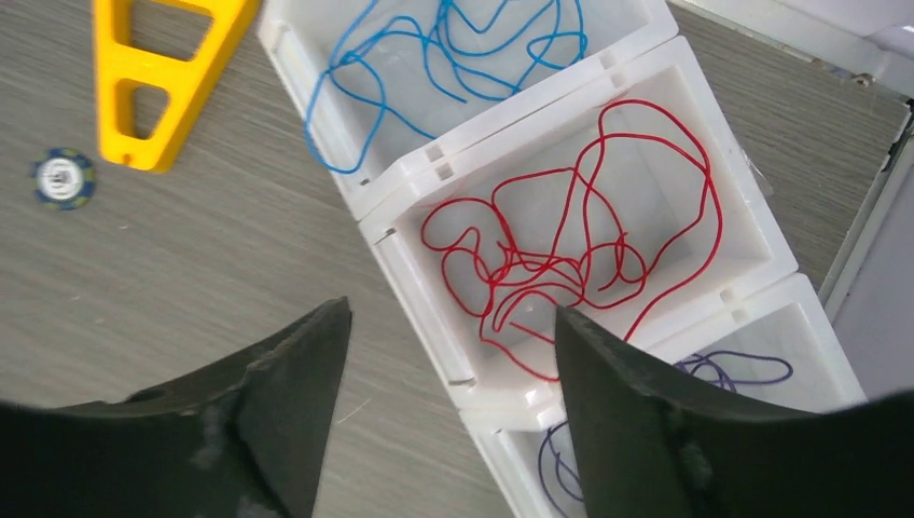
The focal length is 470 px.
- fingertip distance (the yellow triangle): 10.6 inches
